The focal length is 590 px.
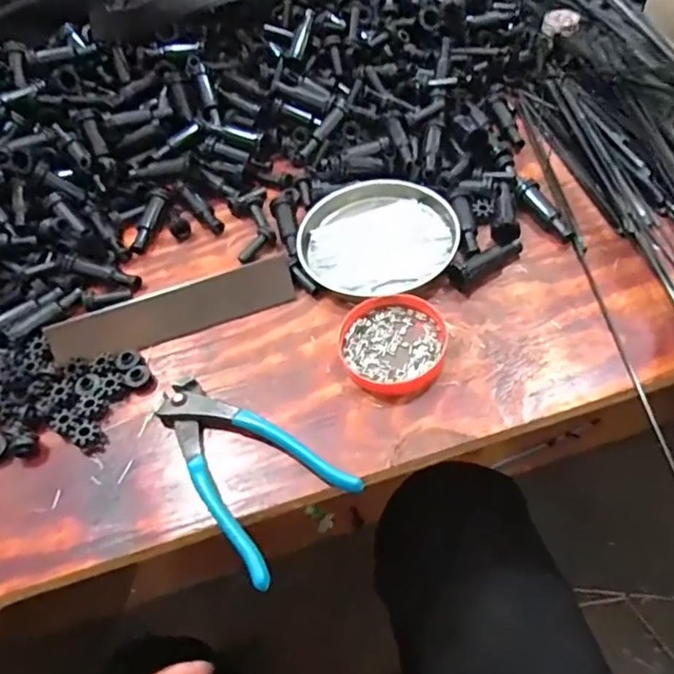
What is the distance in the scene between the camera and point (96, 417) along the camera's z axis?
0.450m

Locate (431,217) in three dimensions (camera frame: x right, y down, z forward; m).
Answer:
(0.085, -0.106, 0.519)

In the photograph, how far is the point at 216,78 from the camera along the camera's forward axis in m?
0.641

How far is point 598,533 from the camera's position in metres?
1.075

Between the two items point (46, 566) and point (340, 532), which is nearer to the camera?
point (46, 566)

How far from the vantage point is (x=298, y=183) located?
0.564 meters

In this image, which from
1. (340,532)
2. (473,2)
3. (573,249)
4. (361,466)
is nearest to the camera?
(361,466)

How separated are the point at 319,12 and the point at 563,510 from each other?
0.957 metres

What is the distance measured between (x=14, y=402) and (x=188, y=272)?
169 mm

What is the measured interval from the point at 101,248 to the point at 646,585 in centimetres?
103.3

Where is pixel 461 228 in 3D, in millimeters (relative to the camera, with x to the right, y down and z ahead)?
(105, -91, 487)

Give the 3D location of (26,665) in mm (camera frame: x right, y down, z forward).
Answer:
(-538, 577, 1084)

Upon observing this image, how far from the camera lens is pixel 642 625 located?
0.937 meters

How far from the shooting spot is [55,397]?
1.502 feet

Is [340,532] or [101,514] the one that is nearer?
[101,514]

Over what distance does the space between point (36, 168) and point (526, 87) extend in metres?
0.484

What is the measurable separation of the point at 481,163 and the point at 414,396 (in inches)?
9.73

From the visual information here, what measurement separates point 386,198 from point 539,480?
0.821 meters

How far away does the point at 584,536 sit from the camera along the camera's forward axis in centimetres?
108.4

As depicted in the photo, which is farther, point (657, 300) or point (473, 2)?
point (473, 2)

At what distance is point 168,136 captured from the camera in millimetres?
612

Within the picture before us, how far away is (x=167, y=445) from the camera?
43.0 cm

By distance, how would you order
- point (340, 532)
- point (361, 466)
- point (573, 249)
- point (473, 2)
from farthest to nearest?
1. point (340, 532)
2. point (473, 2)
3. point (573, 249)
4. point (361, 466)
